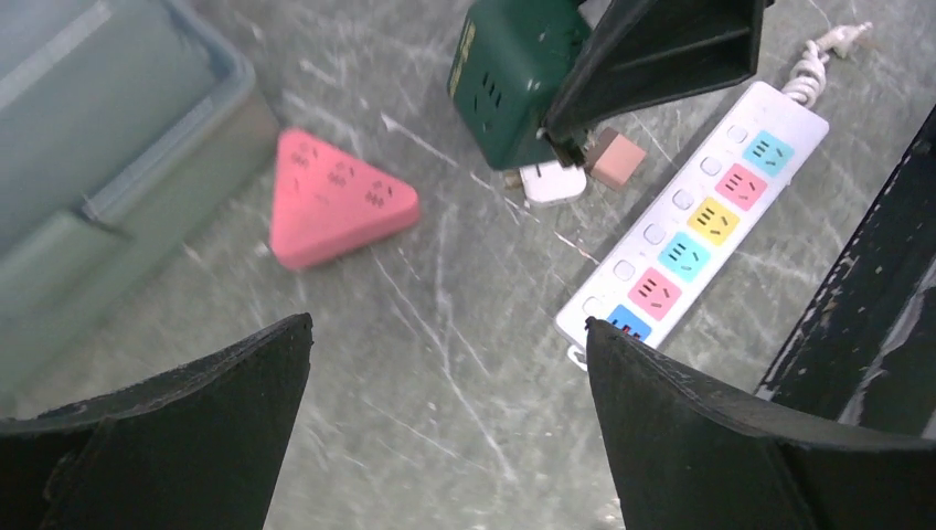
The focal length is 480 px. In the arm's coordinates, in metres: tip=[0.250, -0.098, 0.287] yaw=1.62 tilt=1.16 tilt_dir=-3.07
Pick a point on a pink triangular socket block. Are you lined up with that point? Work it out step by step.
Pink triangular socket block: at (342, 204)
Going straight down, the gripper lands at: (480, 372)
Offset right in the image ≈ -0.121 m
Offset up in the image ≈ 0.144 m
Image right, in the arm's axes = (cos(yaw), sin(yaw)) = (cos(1.62), sin(1.62)) = (-0.049, 0.999)
Image up, in the arm's axes = (-sin(yaw), cos(yaw)) = (-0.999, -0.049)
Move = offset right × image right + offset up × image up = -0.121 × (-0.049, 0.999) + 0.144 × (-0.999, -0.049) = (-0.138, -0.128) m
Goal = tip + move = (0.250, -0.098) + (-0.138, -0.128) = (0.112, -0.226) m
Length of the move = √((-0.138)² + (-0.128)²) = 0.188 m
Lined up (within 0.02 m)? 0.188 ≥ 0.02, so no
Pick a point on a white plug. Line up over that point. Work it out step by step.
White plug: at (554, 182)
Going straight down, the gripper lands at: (480, 372)
Offset right in the image ≈ 0.069 m
Offset up in the image ≈ 0.171 m
Image right, in the arm's axes = (cos(yaw), sin(yaw)) = (cos(1.62), sin(1.62)) = (-0.049, 0.999)
Image up, in the arm's axes = (-sin(yaw), cos(yaw)) = (-0.999, -0.049)
Move = offset right × image right + offset up × image up = 0.069 × (-0.049, 0.999) + 0.171 × (-0.999, -0.049) = (-0.174, 0.061) m
Goal = tip + move = (0.250, -0.098) + (-0.174, 0.061) = (0.076, -0.037) m
Length of the move = √((-0.174)² + 0.061²) = 0.184 m
Lined up already (within 0.02 m)? 0.184 ≥ 0.02, so no
